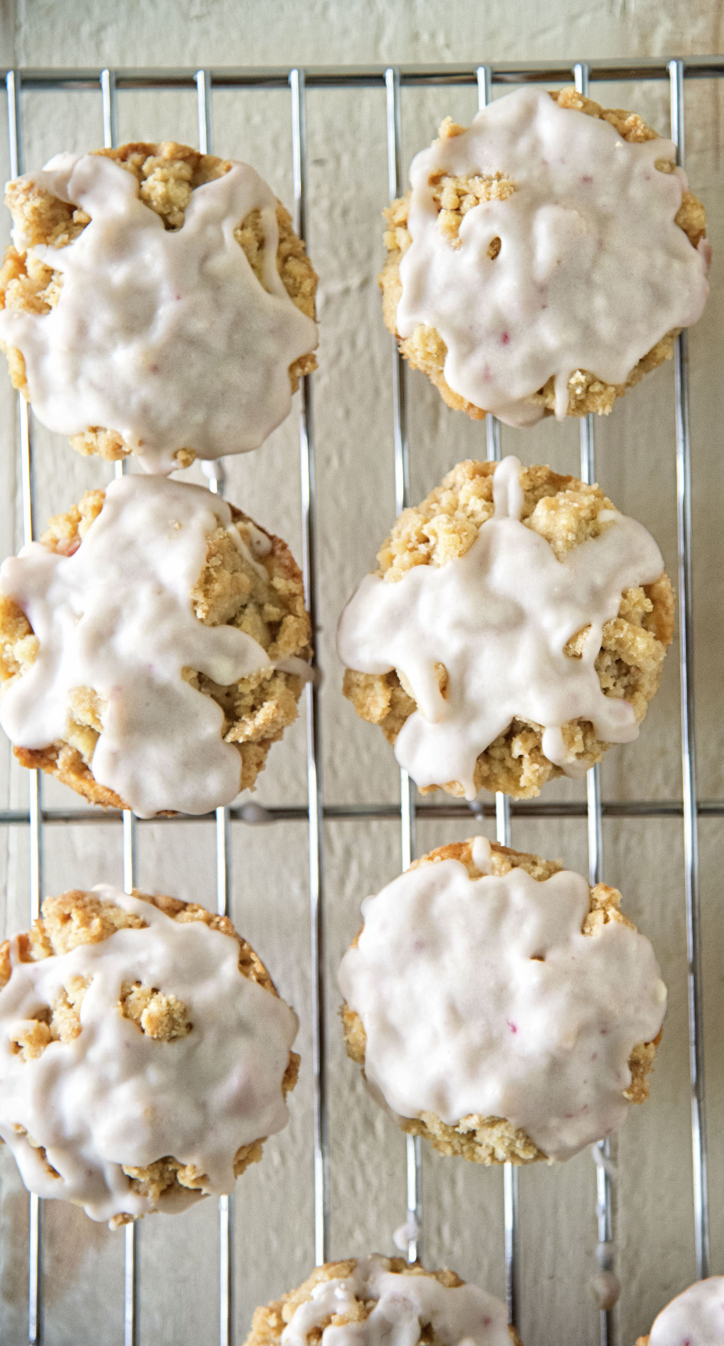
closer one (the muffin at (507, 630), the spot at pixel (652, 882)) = muffin at (507, 630)
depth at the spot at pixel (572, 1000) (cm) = 38.7
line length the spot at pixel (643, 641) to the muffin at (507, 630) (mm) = 29
